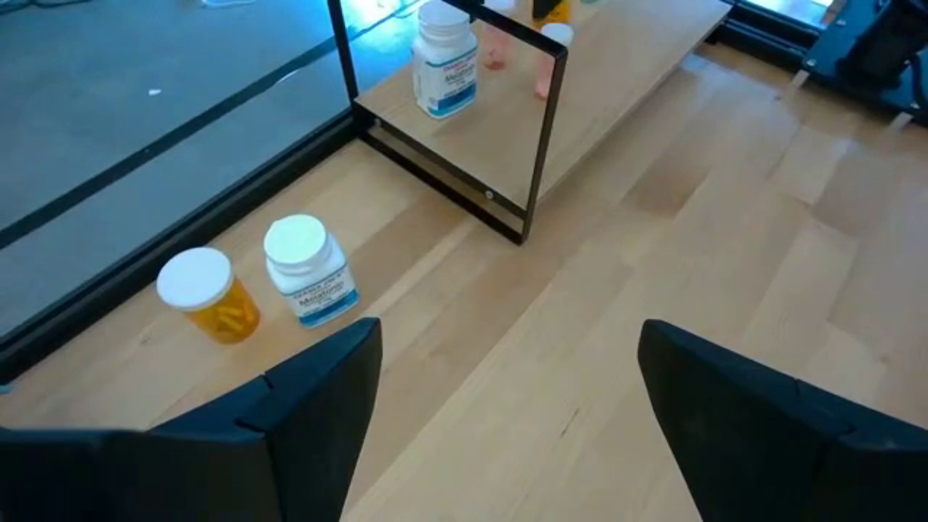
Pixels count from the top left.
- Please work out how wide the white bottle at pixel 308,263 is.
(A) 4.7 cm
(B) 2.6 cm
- A
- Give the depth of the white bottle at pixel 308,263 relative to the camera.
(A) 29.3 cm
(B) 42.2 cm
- A
